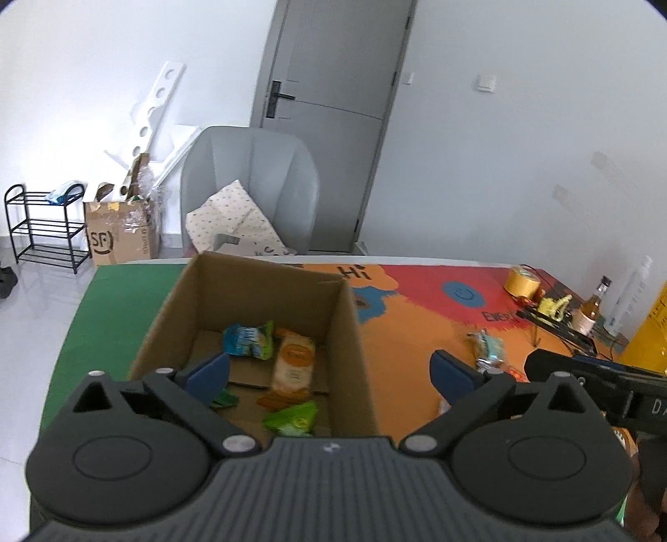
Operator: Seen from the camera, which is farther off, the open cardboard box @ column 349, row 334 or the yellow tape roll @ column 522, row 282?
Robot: the yellow tape roll
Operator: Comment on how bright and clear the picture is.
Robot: The room is brightly lit and most of the picture is clear.
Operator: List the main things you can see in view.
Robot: There is a black gripper, an open cardboard box with snack packets, a colourful table, bottles, a roll of tape, a grey chair, a black rack and a door.
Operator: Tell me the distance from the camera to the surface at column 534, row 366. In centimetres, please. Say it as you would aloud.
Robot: sixteen centimetres
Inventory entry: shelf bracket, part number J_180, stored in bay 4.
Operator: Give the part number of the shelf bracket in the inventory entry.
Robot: J_180
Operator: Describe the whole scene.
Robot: A black gripper reaches over a table with a colourful covering, where an open box holds several snack packets. Bottles and other small items sit on the right of the table. Behind it are a grey chair, a closed door and a small black rack against pale walls.
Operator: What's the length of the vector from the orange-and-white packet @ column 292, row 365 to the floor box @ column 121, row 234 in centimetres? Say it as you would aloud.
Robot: one hundred fifty-nine centimetres
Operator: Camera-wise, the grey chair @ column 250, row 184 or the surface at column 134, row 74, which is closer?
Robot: the grey chair @ column 250, row 184
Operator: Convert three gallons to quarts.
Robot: 12 quarts
